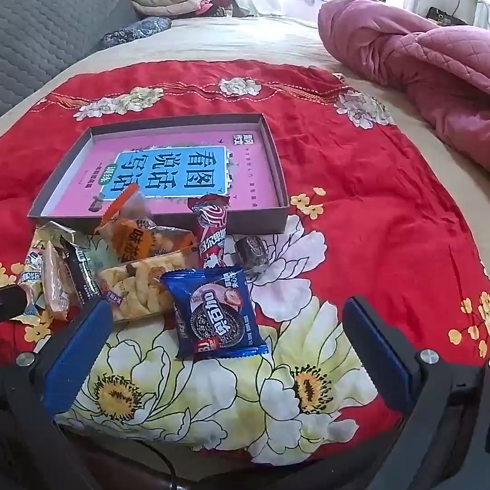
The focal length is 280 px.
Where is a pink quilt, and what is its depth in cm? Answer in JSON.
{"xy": [407, 50], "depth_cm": 47.9}
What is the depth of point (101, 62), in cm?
81.7
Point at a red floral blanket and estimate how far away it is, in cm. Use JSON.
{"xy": [374, 226], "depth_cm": 28.2}
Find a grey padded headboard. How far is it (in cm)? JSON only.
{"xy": [24, 32], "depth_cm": 62.6}
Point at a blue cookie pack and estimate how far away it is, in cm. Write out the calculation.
Position in the image: (213, 307)
Edge pixels: (175, 321), (251, 304)
Span in the image = √((251 − 175)² + (321 − 304)²) = 78 px
Physical span ≈ 5.9 cm
Distance = focal length × physical span ÷ span in the image = 280 × 5.9 ÷ 78 = 21.2 cm
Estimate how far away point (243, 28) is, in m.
1.146
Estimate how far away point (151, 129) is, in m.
0.440
